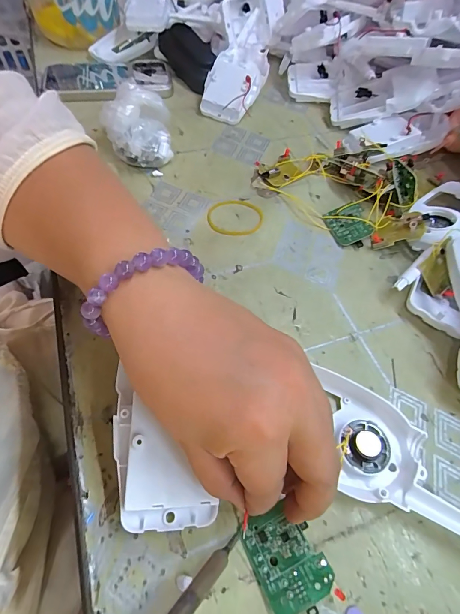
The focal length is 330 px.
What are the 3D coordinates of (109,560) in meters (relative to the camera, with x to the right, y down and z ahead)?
(-0.059, 0.124, 0.162)

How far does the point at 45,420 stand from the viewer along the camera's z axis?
325 mm

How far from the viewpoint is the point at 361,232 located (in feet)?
0.95

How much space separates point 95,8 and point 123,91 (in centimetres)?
22.3

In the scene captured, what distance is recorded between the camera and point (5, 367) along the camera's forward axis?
11.22 inches

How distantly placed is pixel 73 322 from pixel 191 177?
7.26 inches

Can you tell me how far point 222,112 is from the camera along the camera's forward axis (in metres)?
0.38

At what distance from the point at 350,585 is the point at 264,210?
272 mm

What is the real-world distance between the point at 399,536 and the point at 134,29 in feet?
1.91

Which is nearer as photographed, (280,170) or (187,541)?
(187,541)

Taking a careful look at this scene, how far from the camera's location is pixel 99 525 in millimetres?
168

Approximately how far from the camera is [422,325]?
0.830ft

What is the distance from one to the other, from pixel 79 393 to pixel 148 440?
0.07 metres

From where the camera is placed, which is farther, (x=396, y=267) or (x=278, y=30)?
(x=278, y=30)

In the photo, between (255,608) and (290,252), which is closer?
(255,608)

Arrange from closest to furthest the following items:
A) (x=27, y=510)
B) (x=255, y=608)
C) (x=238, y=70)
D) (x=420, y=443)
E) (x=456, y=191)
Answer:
(x=255, y=608)
(x=420, y=443)
(x=27, y=510)
(x=456, y=191)
(x=238, y=70)

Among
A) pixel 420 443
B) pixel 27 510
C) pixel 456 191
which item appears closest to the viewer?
pixel 420 443

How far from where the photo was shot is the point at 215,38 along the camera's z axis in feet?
1.49

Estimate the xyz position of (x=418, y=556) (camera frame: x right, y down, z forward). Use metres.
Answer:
(0.099, 0.131, 0.174)

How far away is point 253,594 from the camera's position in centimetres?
15.9

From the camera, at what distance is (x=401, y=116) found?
358 mm

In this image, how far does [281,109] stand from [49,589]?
521mm

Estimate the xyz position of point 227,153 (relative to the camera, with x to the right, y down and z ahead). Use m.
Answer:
(-0.003, -0.166, 0.357)
